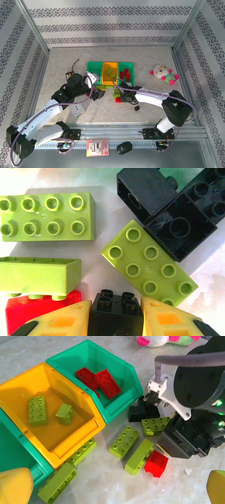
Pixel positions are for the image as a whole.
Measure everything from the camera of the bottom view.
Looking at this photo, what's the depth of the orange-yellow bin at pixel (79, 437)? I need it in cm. Estimated at 31.4 cm.
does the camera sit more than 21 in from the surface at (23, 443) No
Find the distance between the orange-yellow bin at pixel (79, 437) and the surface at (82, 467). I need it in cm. roughly 5.7 cm
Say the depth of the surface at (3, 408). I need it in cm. It's roughly 29.4 cm from the lens.
